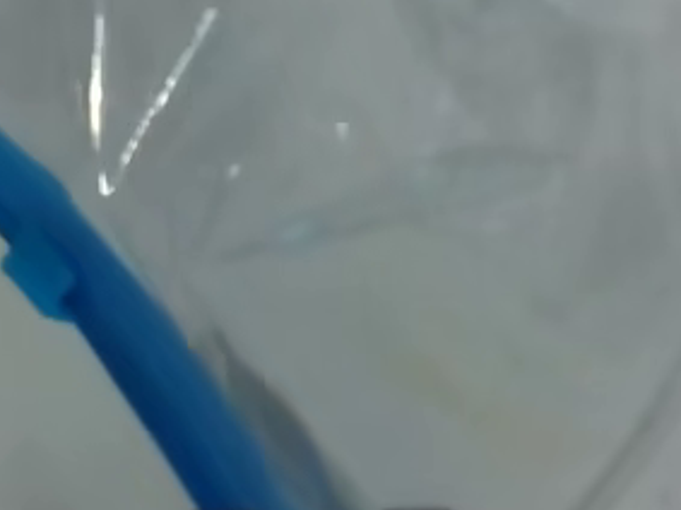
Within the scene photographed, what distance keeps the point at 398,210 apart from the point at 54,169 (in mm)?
100

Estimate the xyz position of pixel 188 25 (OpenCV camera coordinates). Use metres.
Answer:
(-0.032, -0.049, 0.306)

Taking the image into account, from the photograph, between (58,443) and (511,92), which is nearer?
(511,92)

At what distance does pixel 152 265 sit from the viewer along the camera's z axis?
1.095 feet

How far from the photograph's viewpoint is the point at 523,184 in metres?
0.262

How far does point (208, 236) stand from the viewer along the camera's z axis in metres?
0.325

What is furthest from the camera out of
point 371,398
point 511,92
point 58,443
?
point 58,443

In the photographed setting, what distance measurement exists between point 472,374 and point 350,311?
3.2 cm

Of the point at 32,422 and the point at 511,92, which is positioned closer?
the point at 511,92

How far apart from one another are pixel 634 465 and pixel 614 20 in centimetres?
8.3

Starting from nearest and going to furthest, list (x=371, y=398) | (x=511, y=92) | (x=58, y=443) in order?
1. (x=511, y=92)
2. (x=371, y=398)
3. (x=58, y=443)

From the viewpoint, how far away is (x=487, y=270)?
0.277 metres

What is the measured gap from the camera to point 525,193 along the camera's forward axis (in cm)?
26.3

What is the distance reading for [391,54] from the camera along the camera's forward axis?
10.72 inches

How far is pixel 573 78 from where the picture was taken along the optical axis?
0.245m

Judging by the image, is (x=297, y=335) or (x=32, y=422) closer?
(x=297, y=335)

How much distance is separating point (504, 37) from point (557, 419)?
0.245 ft

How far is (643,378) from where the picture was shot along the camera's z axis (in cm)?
25.9

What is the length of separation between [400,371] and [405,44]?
73 millimetres

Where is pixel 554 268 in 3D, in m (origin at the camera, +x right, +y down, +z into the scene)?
(0.039, 0.002, 0.265)

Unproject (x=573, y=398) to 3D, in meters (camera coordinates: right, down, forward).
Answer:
(0.043, 0.027, 0.273)

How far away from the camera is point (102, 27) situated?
0.324 metres
